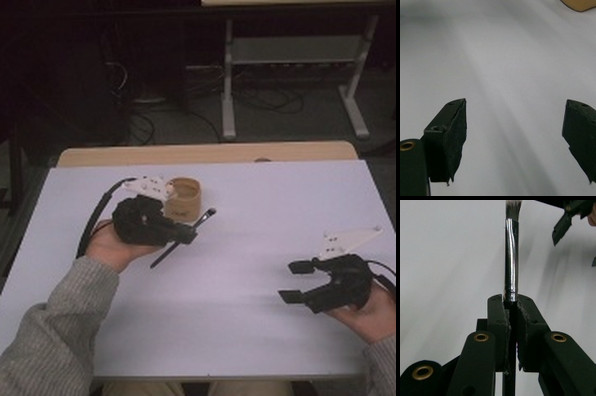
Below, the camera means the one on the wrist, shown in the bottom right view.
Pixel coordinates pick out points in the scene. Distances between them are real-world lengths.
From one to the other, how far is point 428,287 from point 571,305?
0.231 metres

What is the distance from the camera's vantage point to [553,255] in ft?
1.162

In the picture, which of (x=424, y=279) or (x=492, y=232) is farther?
(x=492, y=232)

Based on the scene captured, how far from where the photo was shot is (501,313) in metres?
0.088

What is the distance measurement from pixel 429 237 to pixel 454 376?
32.5 cm

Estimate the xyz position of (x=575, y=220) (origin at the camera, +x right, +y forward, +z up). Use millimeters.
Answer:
(190, 435, 190)

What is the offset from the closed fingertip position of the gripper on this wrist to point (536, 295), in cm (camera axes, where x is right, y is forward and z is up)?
(5.7, 18.1, 1.2)

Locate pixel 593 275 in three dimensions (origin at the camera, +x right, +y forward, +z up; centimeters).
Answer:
(18.4, 34.4, 4.3)

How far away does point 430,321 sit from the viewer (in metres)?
0.240

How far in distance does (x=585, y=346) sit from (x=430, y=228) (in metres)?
0.337

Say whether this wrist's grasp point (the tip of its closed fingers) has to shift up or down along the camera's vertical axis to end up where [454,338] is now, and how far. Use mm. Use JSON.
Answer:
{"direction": "down", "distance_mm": 46}

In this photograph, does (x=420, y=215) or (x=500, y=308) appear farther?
(x=420, y=215)

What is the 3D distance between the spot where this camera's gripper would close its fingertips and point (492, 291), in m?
0.172

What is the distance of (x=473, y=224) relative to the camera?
1.196ft

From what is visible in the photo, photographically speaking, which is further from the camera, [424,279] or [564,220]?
[424,279]

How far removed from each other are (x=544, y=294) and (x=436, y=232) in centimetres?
23.1

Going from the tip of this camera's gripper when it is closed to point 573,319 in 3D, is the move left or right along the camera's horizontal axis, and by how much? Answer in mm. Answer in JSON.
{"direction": "right", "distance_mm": 113}

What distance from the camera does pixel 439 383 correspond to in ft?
0.174

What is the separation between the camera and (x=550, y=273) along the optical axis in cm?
32.6

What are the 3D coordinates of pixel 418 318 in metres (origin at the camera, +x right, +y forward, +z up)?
(-0.109, 0.239, -0.029)

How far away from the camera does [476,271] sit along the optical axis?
29.9 centimetres

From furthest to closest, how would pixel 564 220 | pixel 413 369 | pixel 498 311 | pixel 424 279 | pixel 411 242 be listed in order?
pixel 411 242, pixel 424 279, pixel 564 220, pixel 498 311, pixel 413 369

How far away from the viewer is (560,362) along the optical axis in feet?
0.190

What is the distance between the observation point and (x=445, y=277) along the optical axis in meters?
0.282

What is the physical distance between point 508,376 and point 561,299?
0.234 m

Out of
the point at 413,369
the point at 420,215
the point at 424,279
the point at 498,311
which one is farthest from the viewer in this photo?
the point at 420,215

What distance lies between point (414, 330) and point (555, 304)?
21.6 centimetres
